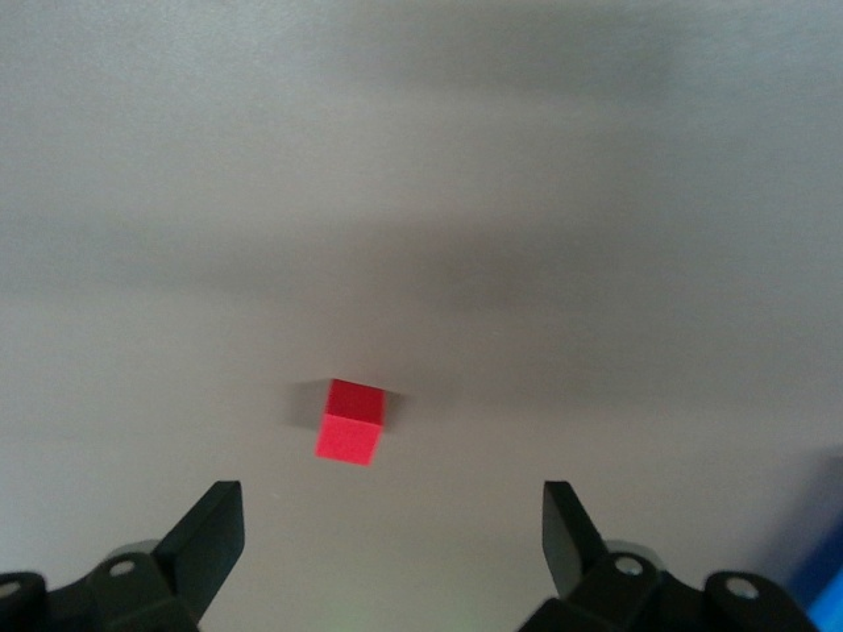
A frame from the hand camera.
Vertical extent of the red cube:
19mm.
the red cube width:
34mm.
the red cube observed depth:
291mm.
